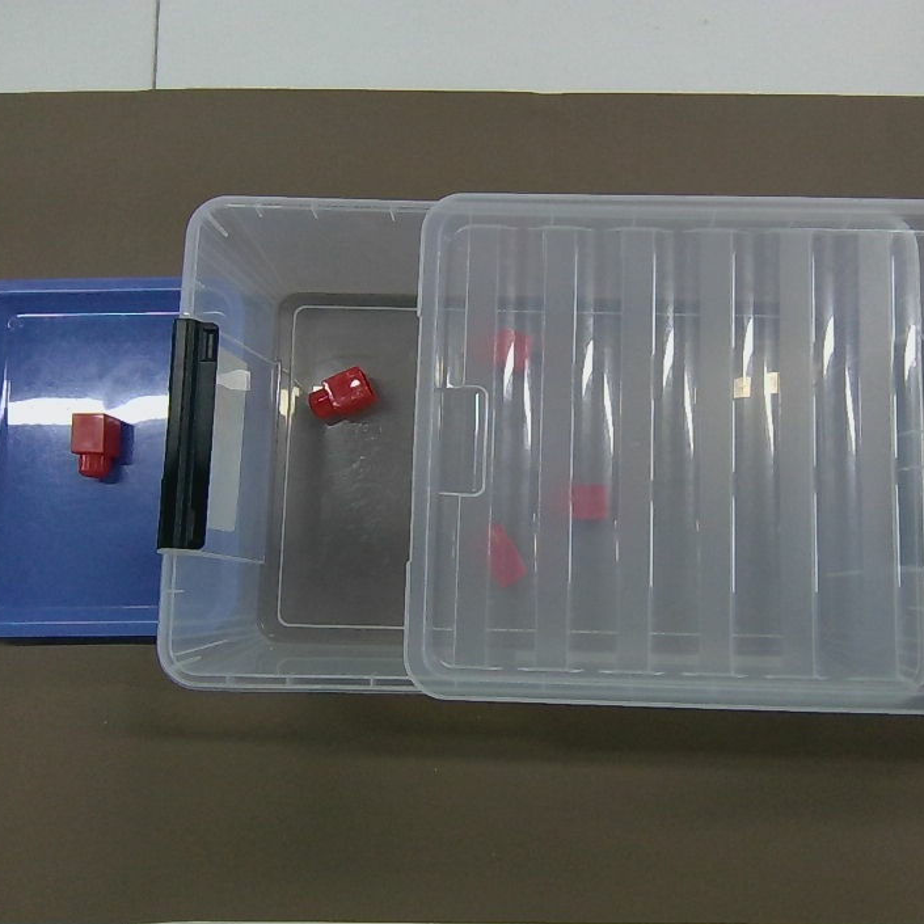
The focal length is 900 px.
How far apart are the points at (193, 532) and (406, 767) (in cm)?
30.3
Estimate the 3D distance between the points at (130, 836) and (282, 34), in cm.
78.8
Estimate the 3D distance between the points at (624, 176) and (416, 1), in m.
0.282
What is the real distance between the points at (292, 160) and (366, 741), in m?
0.567
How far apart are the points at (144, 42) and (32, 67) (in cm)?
11.8
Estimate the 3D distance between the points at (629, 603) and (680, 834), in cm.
27.9
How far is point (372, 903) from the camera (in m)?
0.814
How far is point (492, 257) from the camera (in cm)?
69.3
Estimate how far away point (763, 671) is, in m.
0.660
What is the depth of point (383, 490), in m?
0.852
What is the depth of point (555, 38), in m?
0.911
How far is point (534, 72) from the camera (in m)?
0.907
